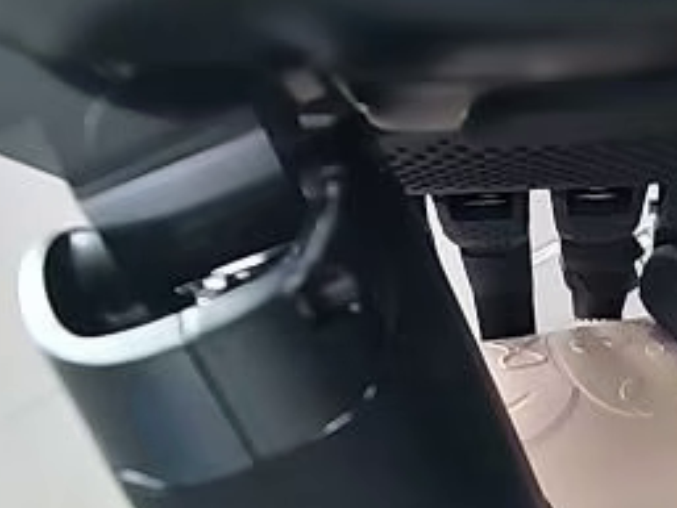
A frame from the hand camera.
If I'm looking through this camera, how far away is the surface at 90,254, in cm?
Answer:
6.5 cm from the camera.
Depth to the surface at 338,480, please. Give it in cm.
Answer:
Its depth is about 6.2 cm.
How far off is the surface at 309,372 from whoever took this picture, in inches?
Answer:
Somewhere near 2.4 in.
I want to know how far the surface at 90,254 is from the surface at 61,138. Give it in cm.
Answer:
Just about 0.8 cm.
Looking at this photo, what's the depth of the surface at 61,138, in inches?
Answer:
It's roughly 2.4 in from the lens.
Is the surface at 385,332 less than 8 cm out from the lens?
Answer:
yes
